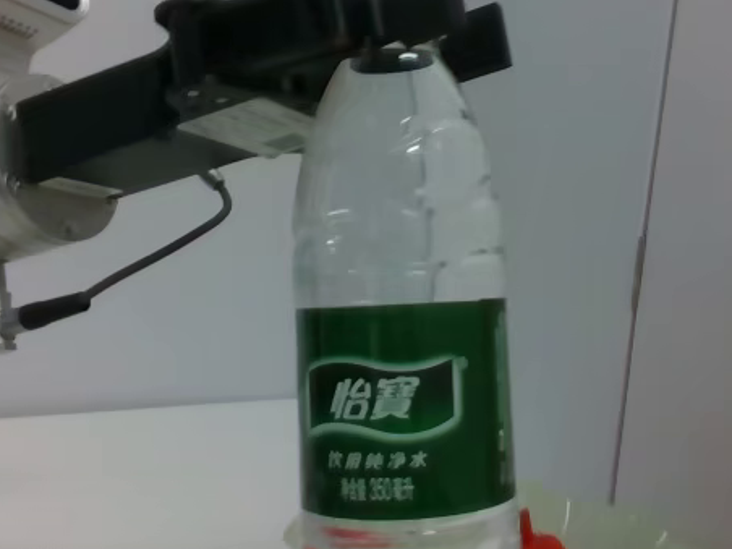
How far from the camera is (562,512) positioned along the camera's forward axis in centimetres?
58.0

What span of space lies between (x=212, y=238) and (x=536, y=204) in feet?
1.089

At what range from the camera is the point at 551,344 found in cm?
66.7

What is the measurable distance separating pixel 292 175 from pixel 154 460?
298mm

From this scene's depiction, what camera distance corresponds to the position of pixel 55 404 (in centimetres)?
84.8

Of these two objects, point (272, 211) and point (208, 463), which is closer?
point (208, 463)

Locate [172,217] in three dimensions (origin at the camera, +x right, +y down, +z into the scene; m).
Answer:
(-0.168, -0.050, 0.867)

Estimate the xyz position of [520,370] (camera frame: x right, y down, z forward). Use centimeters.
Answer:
(11.0, 6.8, 69.7)

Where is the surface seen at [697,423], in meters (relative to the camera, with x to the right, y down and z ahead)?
(0.191, 0.086, 0.563)

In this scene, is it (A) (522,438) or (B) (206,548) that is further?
(A) (522,438)

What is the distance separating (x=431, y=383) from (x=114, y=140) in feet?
0.442

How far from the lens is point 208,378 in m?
0.911

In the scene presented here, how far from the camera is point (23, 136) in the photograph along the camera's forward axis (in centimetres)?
33.3

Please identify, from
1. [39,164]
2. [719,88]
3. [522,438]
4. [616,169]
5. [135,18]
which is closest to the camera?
[39,164]

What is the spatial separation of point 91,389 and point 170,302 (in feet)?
0.320

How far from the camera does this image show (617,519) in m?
0.561

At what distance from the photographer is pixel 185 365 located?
0.898 meters

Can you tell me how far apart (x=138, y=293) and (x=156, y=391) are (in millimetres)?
91

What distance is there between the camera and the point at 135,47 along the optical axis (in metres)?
0.824

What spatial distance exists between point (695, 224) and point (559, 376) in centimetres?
15.1

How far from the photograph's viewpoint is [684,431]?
571mm

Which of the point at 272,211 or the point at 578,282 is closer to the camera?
the point at 578,282

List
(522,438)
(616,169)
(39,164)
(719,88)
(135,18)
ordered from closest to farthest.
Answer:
(39,164) → (719,88) → (616,169) → (522,438) → (135,18)
